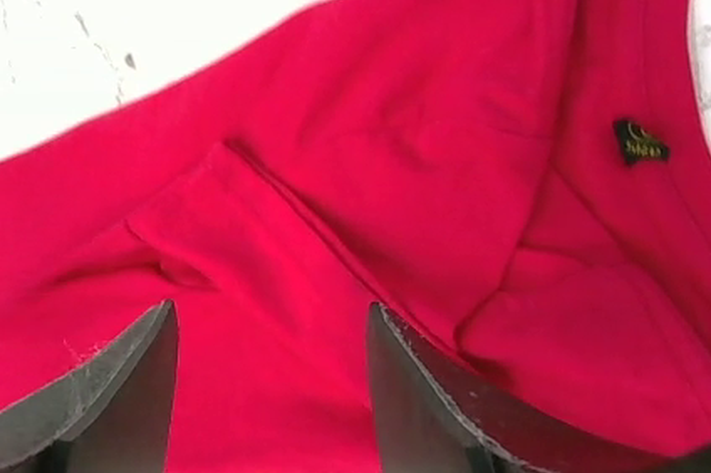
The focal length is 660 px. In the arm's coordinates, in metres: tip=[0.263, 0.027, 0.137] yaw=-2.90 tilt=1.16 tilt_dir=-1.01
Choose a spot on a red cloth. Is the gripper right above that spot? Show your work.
Red cloth: pixel (406, 148)
Spot straight below the gripper: (451, 332)
Error right in the image ≈ -0.015 m
Error up in the image ≈ 0.073 m
Image right, in the arm's axes = (cos(yaw), sin(yaw)) = (cos(-2.90), sin(-2.90)) = (-0.971, -0.239)
Image up, in the arm's axes = (-sin(yaw), cos(yaw)) = (0.239, -0.971)
Move = error right × image right + error up × image up = -0.015 × (-0.971, -0.239) + 0.073 × (0.239, -0.971) = (0.032, -0.067) m
Target = tip + move = (0.263, 0.027) + (0.032, -0.067) = (0.295, -0.040) m
Distance to move = √(0.032² + (-0.067)²) = 0.074 m
Lined up (within 0.02 m)? 0.074 ≥ 0.02, so no
